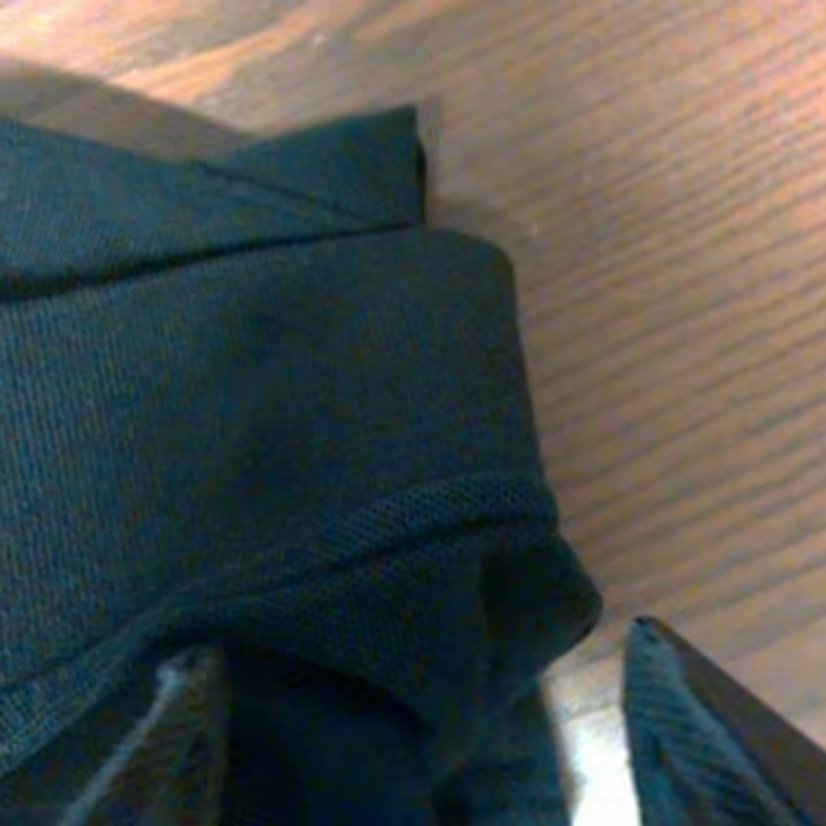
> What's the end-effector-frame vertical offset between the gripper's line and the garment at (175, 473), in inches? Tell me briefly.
Offset is 0.4 in up.
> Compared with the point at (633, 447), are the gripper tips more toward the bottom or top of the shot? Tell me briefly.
The gripper tips are closer to the bottom edge than the point at (633, 447).
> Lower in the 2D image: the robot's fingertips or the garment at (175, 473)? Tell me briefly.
The robot's fingertips are lower in the 2D image.
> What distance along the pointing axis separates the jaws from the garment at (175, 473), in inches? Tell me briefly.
Something like 1.3 in.
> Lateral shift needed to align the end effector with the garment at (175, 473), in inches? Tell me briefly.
Probably 1.6 in left.
